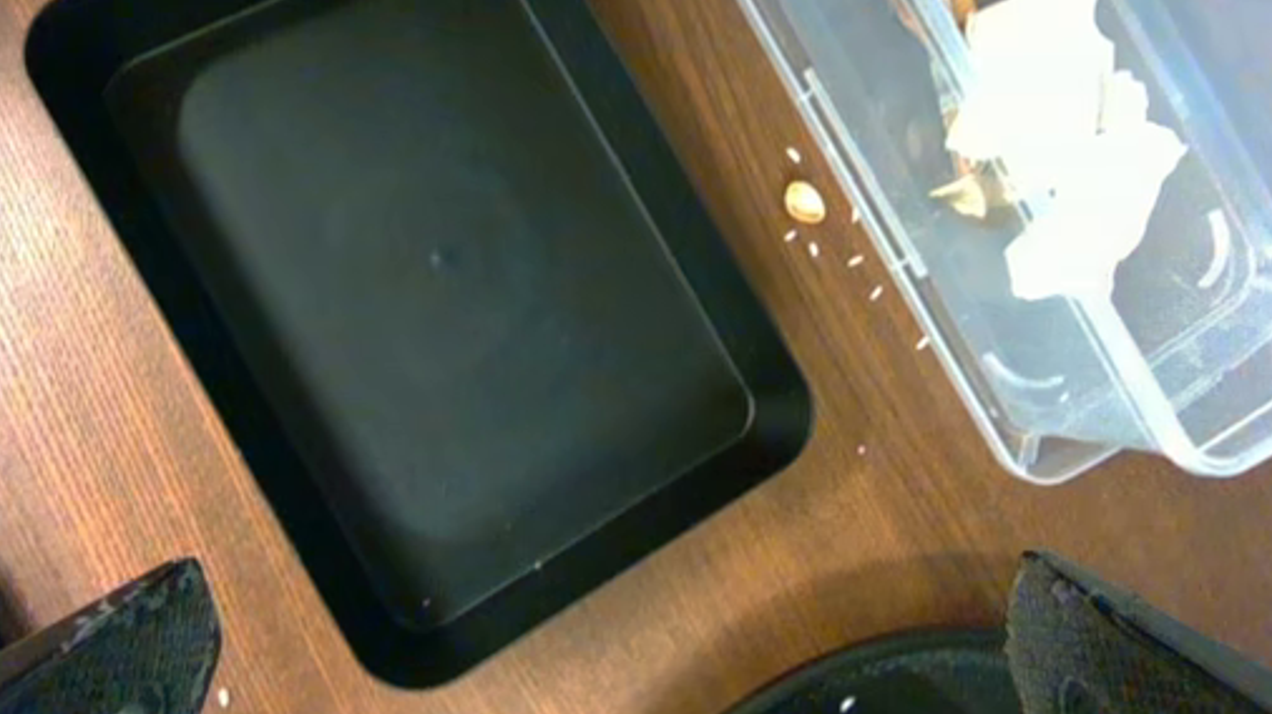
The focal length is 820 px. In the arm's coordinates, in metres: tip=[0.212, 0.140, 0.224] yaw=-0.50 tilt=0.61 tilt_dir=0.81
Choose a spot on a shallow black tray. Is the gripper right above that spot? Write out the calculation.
Shallow black tray: pixel (501, 375)
Going straight down, the gripper lands at: (508, 470)
Gap right in the picture ≈ -0.004 m
Gap up in the picture ≈ 0.038 m
Picture right, in the arm's axes = (cos(yaw), sin(yaw)) = (cos(-0.50), sin(-0.50)) = (0.878, -0.479)
Picture up, in the arm's axes = (-sin(yaw), cos(yaw)) = (0.479, 0.878)
Move = gap right × picture right + gap up × picture up = -0.004 × (0.878, -0.479) + 0.038 × (0.479, 0.878) = (0.015, 0.035) m
Goal = tip + move = (0.212, 0.140) + (0.015, 0.035) = (0.227, 0.175) m
Distance to move = √(0.015² + 0.035²) = 0.038 m
Lined up (within 0.02 m)? 0.038 ≥ 0.02, so no
